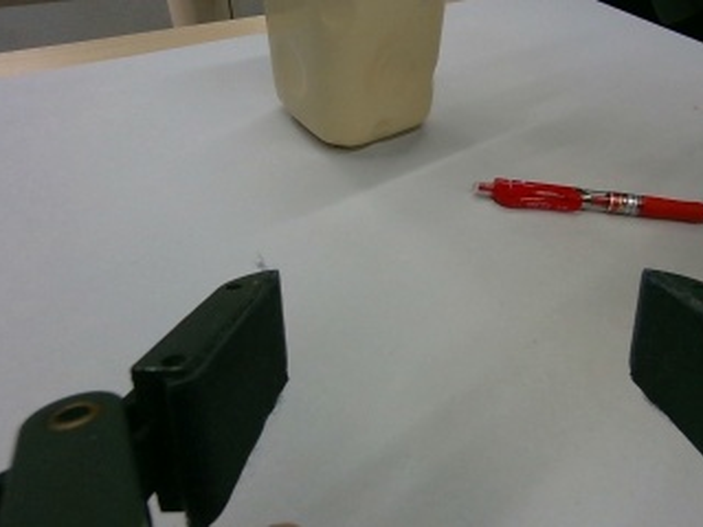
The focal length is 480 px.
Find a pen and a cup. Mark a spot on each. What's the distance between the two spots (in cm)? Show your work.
Pen: pixel (598, 198), depth ~ 27.1 cm
Cup: pixel (354, 66), depth ~ 25.1 cm
Difference across the image ~ 15.1 cm
Depth difference = 27.1 - 25.1 = 2.0 cm
Total distance = sqrt(difference across the image**2 + depth difference**2) = sqrt(15.1**2 + 2.0**2) = 15.2 cm
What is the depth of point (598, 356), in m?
0.203
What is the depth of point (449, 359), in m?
0.195
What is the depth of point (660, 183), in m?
0.306
